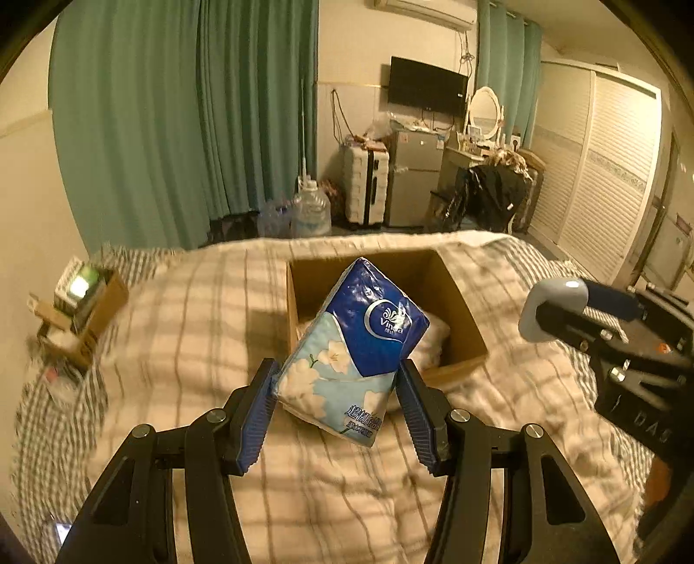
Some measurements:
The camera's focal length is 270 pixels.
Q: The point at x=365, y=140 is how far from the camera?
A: The range from the camera to the point at x=365, y=140 is 1.73 m.
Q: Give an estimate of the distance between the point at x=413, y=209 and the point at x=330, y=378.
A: Measured in 3D, the distance from the point at x=413, y=209 to the point at x=330, y=378 is 2.10 m.
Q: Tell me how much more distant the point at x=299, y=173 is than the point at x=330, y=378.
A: How much farther the point at x=299, y=173 is than the point at x=330, y=378 from the camera: 1.99 m.
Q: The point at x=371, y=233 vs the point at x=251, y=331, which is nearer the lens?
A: Between the point at x=371, y=233 and the point at x=251, y=331, the one that comes first in depth is the point at x=251, y=331.
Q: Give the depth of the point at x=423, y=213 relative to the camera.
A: The point at x=423, y=213 lies at roughly 2.02 m from the camera.
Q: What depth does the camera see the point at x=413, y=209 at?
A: From the viewpoint of this photo, the point at x=413, y=209 is 1.97 m away.
